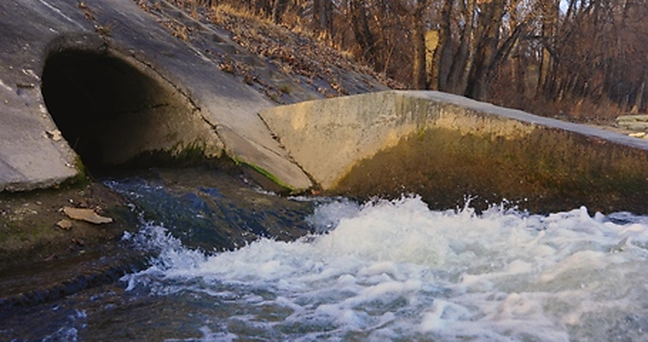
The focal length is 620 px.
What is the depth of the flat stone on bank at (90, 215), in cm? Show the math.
Opposite edges: (62, 209), (113, 221)
Physical size ≈ 41.2 cm
Size in the image = sqrt((113 - 62)^2 + (221 - 209)^2) = 52 px
Depth = focal length * physical size / size in the image = 620 * 41.2 / 52 = 491.2 cm
